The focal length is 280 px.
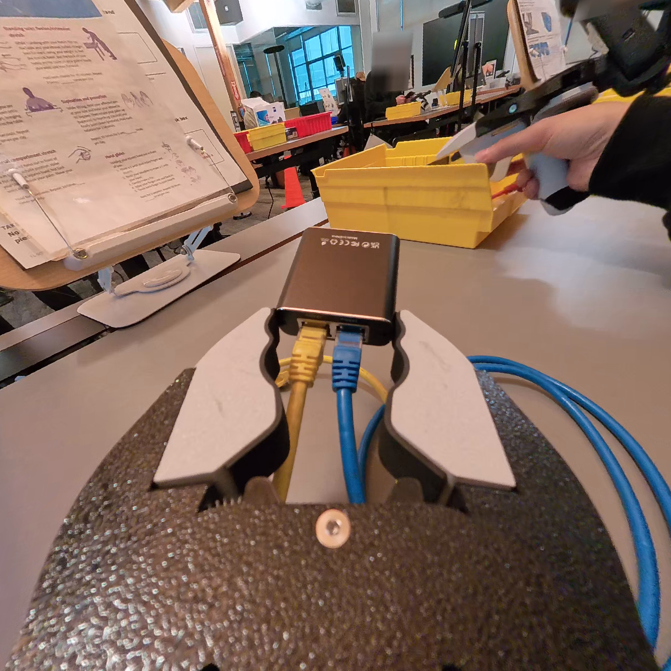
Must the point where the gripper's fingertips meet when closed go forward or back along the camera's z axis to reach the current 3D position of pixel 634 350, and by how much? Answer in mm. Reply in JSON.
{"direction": "forward", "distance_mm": 66}

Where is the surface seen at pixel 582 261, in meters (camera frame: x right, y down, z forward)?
(0.271, -0.081, 0.309)

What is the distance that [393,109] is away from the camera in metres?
2.793

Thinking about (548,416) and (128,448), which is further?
(548,416)

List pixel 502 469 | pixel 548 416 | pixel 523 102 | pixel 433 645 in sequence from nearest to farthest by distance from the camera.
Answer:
pixel 433 645, pixel 502 469, pixel 548 416, pixel 523 102

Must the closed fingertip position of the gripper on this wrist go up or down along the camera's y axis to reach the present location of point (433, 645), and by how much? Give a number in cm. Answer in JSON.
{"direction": "down", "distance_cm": 5.2}

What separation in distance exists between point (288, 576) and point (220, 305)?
1.219 ft

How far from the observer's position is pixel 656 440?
160 millimetres

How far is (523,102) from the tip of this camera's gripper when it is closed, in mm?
301

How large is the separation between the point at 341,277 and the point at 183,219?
0.310 metres

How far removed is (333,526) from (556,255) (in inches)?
15.71

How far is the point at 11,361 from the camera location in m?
0.350

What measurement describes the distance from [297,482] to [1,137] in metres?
0.421

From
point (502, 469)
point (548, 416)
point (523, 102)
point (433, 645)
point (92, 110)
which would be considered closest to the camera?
point (433, 645)

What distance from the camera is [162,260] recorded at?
7.922ft

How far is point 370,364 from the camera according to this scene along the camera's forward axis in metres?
0.244

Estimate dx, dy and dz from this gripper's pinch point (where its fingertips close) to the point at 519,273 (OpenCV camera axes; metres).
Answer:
(0.206, -0.059, 0.171)

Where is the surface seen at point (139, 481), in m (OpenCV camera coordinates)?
(-0.042, 0.031, 0.060)

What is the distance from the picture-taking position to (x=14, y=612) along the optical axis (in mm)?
149

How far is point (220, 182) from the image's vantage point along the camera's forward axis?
15.52 inches

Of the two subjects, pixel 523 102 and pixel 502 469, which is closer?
pixel 502 469

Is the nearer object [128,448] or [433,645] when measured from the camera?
[433,645]

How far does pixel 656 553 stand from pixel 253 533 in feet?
0.603

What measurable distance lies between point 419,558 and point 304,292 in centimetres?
10.0

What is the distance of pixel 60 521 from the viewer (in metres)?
0.183

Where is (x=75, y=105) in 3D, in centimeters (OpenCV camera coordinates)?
(-28.5, -25.1, 30.8)

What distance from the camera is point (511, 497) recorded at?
0.188 ft
